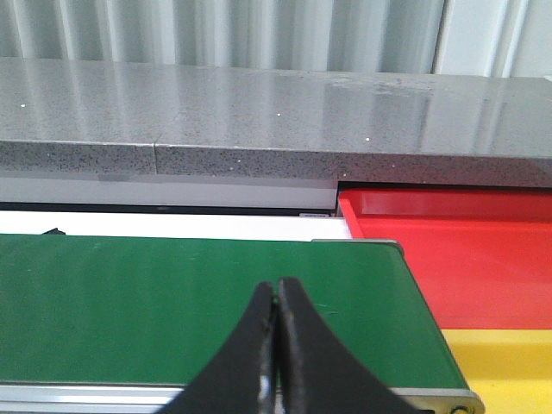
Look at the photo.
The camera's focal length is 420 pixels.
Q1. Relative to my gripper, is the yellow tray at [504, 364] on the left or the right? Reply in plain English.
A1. With respect to the fingers, the yellow tray at [504, 364] is located on the right.

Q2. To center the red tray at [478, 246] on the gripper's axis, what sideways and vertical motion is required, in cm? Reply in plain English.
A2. The in-plane displacement from the gripper axis to the red tray at [478, 246] amounts to 22.8 centimetres to the right and 15.4 centimetres down.

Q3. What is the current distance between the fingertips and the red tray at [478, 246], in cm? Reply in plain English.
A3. The straight-line distance between the gripper tips and the red tray at [478, 246] is 43.9 centimetres.

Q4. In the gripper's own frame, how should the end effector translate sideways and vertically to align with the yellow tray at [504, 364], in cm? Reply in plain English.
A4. The alignment correction needed for the yellow tray at [504, 364] in the gripper frame is 16.6 centimetres to the right and 15.5 centimetres down.

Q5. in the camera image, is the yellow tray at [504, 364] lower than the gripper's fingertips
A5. Yes.

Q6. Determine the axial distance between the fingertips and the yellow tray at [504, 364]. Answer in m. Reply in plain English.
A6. The forward offset of the yellow tray at [504, 364] from the gripper's fingertips along the approach axis is 0.156 metres.

